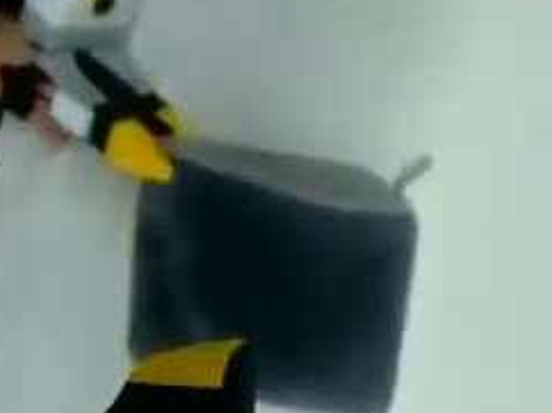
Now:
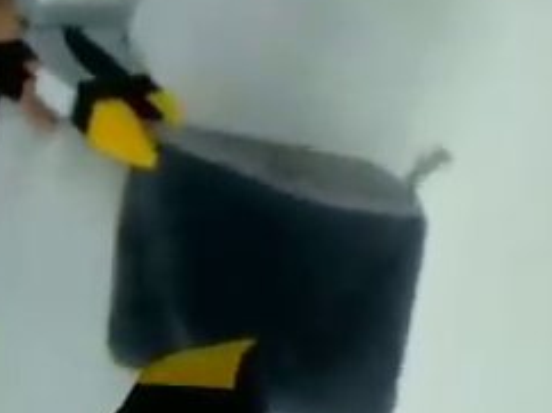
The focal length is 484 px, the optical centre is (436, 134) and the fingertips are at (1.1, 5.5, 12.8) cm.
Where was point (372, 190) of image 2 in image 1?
[364, 194]
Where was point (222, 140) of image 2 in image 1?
[228, 152]
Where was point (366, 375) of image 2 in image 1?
[367, 364]
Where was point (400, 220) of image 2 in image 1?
[392, 220]
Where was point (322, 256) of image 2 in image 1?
[322, 255]
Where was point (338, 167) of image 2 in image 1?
[333, 174]
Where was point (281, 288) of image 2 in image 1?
[288, 285]
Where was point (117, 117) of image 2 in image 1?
[133, 135]
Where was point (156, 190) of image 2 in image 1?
[172, 200]
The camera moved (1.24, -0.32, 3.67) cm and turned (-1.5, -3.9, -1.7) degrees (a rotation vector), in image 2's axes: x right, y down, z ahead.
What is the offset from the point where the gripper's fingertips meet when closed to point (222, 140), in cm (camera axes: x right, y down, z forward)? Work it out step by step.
In image 1: (228, 152)
Lens distortion: large, but it has little effect on this depth
Corrected for the turn = (228, 152) rotated by (1.5, 3.9, 1.7) degrees = (266, 133)
Disparity in x = 266 - 222 = 44 px
Pixels from centre = 266 - 436 = -170 px
Depth = (focal length · move right - pixels from centre · move ahead) / disparity = (484 · 1.24 - (-170) · 3.67) / 44 = (600.16 - (-623.9)) / 44 = 1224.06 / 44 = 27.8 cm
Right of the camera ≈ -13.2 cm
Down from the camera ≈ 0.4 cm
From the fingertips = (right, down, depth) - fingertips = (-13.2, 0.4, 27.8) - (1.1, 5.5, 12.8) = (-14.3, -5.1, 15.0) cm
Is that point where the fingertips would close? no
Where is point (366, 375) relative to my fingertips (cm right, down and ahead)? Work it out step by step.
In image 1: (367, 364)
Lens distortion: too large to triangulate
Depth ≈ 24.7 cm
Right of the camera ≈ -4.0 cm
Down from the camera ≈ 13.6 cm
From the fingertips = (right, down, depth) - fingertips = (-4.0, 13.6, 24.7) - (1.1, 5.5, 12.8) = (-5.1, 8.1, 11.9) cm
Is that point where the fingertips would close? no
